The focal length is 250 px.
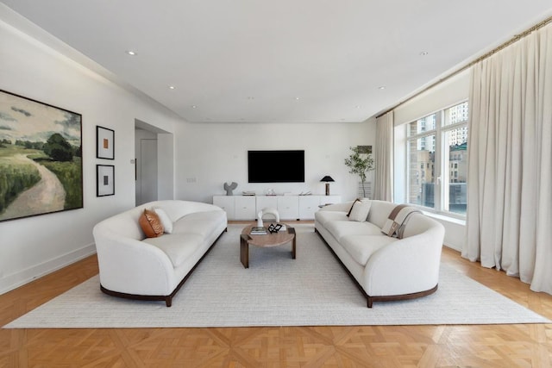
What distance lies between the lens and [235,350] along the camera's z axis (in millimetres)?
1773

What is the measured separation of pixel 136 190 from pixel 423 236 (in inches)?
273

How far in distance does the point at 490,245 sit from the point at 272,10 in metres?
3.89

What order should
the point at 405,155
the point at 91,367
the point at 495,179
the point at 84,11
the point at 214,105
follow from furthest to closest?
1. the point at 405,155
2. the point at 214,105
3. the point at 495,179
4. the point at 84,11
5. the point at 91,367

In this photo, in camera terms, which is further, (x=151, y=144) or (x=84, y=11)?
(x=151, y=144)

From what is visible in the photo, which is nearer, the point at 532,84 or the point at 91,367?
the point at 91,367

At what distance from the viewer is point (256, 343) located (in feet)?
6.05

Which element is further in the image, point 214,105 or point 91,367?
point 214,105

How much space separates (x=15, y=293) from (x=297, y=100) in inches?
181

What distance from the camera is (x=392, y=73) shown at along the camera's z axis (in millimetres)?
3334

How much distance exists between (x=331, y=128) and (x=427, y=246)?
17.0 feet

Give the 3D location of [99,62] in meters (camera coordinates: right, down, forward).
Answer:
(-2.09, -1.44, 2.92)

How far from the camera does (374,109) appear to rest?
205 inches

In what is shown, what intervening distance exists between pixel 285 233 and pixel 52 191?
122 inches

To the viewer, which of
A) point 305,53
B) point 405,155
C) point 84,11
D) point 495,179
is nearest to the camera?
point 84,11

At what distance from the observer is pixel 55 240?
324cm

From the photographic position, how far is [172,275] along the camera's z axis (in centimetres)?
239

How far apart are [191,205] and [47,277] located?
234cm

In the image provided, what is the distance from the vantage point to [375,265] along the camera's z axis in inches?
90.3

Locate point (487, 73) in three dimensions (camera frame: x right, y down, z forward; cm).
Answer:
(291, -152, 338)

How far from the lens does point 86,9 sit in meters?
1.99

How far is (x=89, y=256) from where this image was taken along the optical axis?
377 cm

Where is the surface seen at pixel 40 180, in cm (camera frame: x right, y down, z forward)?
(-287, -4, 301)
